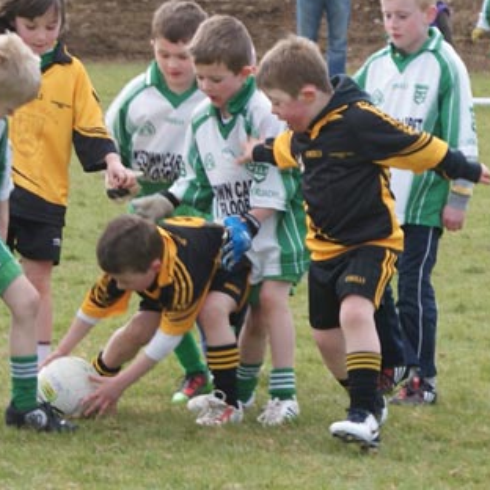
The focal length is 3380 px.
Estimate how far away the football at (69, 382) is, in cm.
1218.7
